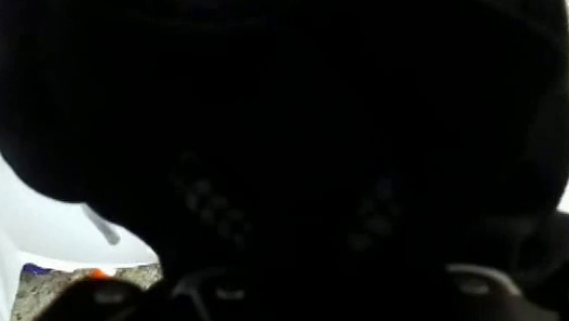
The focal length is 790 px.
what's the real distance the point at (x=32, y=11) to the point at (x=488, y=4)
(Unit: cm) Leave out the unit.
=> 7.0
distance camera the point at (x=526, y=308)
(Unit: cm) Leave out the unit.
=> 12.4
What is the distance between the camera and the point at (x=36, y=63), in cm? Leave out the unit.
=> 12.2
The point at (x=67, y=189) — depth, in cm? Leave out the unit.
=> 12.9
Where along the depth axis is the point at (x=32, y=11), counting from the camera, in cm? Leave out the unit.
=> 12.2
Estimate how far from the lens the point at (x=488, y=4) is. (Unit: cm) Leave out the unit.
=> 12.6
